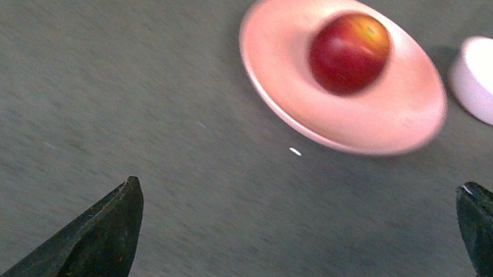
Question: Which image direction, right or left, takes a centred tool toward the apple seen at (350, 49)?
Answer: right

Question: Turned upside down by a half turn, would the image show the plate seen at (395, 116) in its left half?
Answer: yes

